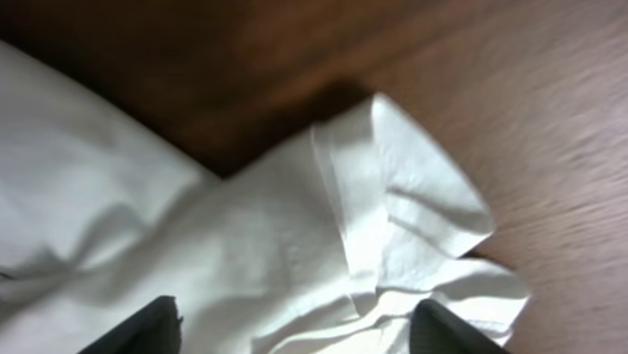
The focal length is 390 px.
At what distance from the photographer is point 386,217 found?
5.39 inches

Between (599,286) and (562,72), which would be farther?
(599,286)

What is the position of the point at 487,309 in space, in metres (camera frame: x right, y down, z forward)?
(0.067, 0.051, 0.154)

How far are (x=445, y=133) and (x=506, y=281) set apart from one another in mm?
68

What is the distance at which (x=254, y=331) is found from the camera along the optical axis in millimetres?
152

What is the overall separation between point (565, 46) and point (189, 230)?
0.133 m

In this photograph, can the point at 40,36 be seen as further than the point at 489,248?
No

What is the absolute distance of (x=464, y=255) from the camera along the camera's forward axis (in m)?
0.151

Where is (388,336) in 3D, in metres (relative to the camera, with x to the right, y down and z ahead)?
(0.030, 0.065, 0.159)

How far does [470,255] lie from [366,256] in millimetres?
43

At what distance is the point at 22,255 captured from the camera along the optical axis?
5.59 inches

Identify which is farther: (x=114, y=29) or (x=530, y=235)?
(x=530, y=235)

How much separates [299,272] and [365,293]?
2.7 centimetres

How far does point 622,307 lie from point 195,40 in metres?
0.188

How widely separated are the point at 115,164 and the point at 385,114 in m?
0.094

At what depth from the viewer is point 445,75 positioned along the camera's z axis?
0.394ft

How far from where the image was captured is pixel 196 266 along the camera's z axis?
143 millimetres

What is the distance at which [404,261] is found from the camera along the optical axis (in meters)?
0.145

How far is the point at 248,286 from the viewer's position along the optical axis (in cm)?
14.6

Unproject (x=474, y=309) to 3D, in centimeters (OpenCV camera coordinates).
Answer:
(6.2, 5.1, 15.3)

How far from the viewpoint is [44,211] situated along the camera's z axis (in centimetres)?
13.6
